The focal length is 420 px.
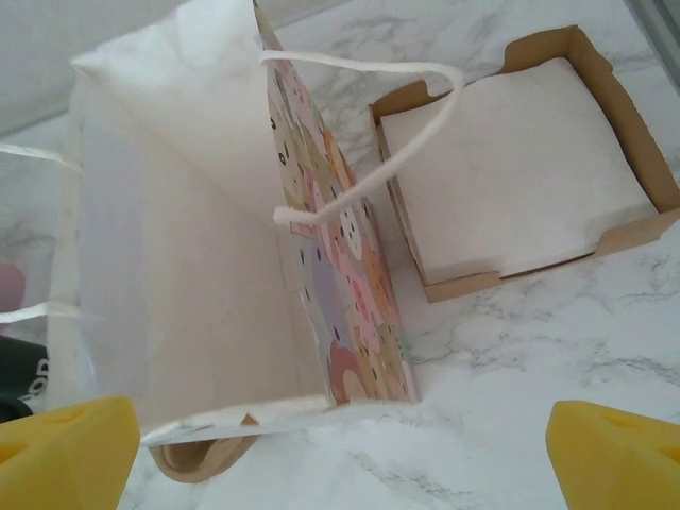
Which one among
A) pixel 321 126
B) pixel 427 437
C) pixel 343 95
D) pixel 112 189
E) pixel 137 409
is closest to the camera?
pixel 137 409

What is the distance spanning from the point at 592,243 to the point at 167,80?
0.349 metres

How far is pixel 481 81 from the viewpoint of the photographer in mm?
427

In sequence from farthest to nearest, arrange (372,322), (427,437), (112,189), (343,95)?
(343,95), (427,437), (372,322), (112,189)

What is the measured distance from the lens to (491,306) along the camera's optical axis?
383 millimetres

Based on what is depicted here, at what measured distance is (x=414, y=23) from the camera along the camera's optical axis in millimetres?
513

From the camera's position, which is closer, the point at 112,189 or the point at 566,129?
the point at 112,189

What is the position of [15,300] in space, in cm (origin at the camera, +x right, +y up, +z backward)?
(-42.9, -5.5, -54.7)

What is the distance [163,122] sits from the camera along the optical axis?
26.7cm

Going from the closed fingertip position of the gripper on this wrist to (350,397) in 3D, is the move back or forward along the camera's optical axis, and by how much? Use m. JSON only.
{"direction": "forward", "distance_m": 0.062}

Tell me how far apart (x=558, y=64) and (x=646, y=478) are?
450mm

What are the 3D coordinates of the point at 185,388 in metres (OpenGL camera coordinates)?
(-0.085, -0.072, -0.231)

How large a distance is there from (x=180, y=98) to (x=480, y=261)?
27.5cm

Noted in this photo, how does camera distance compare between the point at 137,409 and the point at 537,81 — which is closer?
the point at 137,409

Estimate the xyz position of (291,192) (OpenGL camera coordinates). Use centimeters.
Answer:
(-1.9, 2.6, -16.5)

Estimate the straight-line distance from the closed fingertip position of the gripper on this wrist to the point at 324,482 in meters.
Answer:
0.328

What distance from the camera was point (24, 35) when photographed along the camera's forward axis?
56.0 cm

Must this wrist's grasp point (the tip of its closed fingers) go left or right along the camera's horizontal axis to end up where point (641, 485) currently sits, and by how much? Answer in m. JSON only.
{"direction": "right", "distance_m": 0.048}

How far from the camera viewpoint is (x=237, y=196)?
0.361 m

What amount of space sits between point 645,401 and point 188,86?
40.2cm

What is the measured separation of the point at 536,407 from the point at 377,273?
17.5cm

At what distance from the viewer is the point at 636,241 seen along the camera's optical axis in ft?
1.159

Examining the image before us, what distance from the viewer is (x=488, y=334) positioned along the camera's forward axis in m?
0.377

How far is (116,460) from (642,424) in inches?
4.09

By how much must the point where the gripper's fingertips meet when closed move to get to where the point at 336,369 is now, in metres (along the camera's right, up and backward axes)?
(-0.002, -0.004, -0.060)

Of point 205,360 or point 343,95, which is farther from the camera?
point 343,95

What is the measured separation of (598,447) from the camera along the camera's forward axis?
0.251 ft
